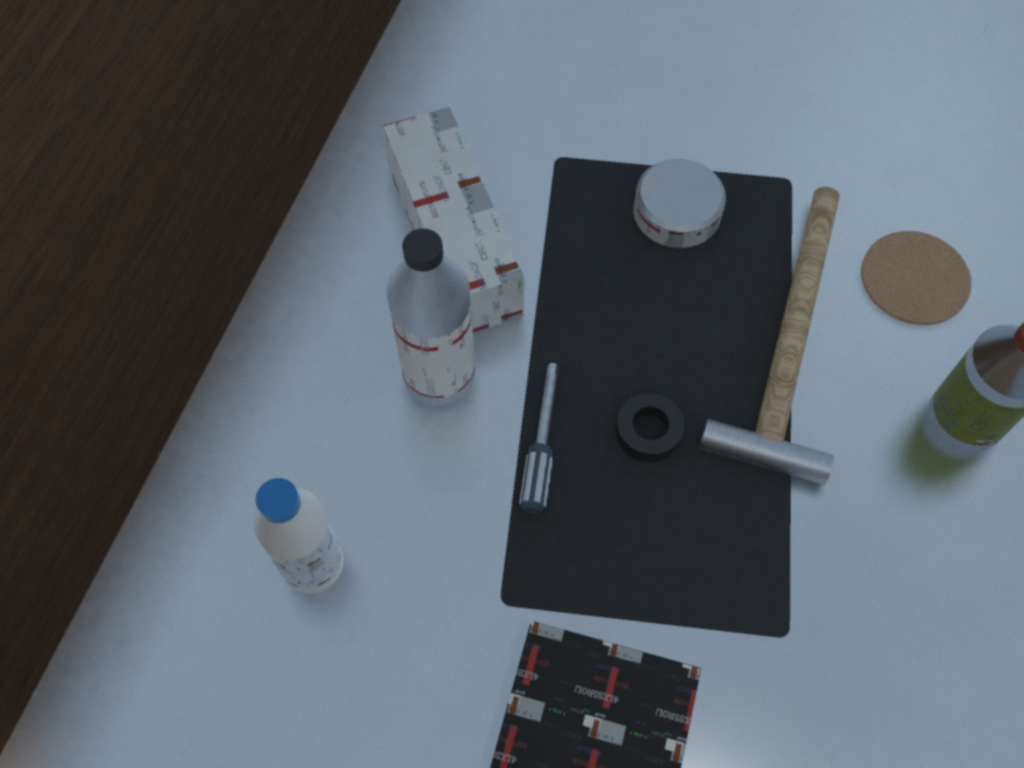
the coaster located at (916, 277) range from camera ... 1038 millimeters
line length the spot at pixel (528, 717) to the coaster located at (916, 277) ... 549 millimeters
the can located at (679, 203) or the bottle located at (432, 320) in front ... The bottle
farther from viewpoint the spot at pixel (689, 730) vs the spot at pixel (1, 579) ... The spot at pixel (1, 579)
range to the spot at pixel (402, 196) ... 1058 millimeters
camera range to the spot at pixel (863, 193) ... 1086 millimeters
depth order the spot at pixel (316, 369) vs the spot at pixel (528, 717) - farther ... The spot at pixel (316, 369)
3D distance between the can located at (679, 203) and the spot at pixel (402, 196) ... 264 millimeters
